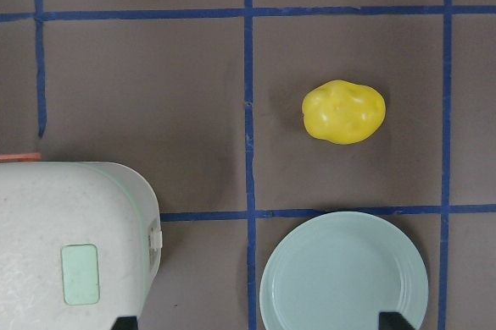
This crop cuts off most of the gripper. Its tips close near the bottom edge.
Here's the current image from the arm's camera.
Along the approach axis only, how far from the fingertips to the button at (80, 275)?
13.0 centimetres
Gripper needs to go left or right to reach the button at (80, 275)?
left
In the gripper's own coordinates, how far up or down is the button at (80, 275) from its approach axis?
2.4 centimetres down
